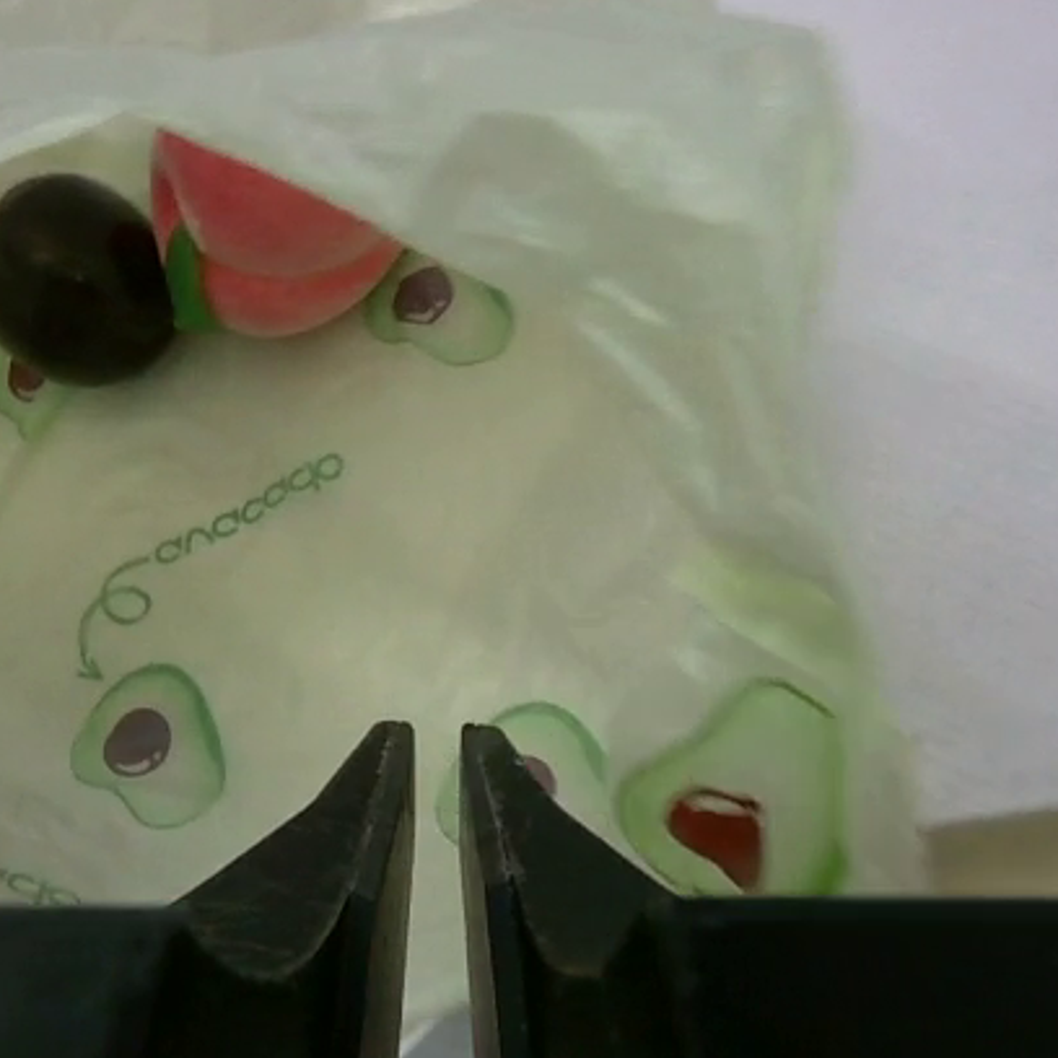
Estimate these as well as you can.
The real-world width of the pink ball located at (276, 242) is close to 4.7 cm.
In camera coordinates, the crinkly pale-green plastic bag located at (263, 592) has a depth of 31.3 cm.
In this image, the depth of the glossy dark purple fruit located at (76, 276) is roughly 32.0 cm.
The pink ball located at (276, 242) is at a depth of 30.4 cm.
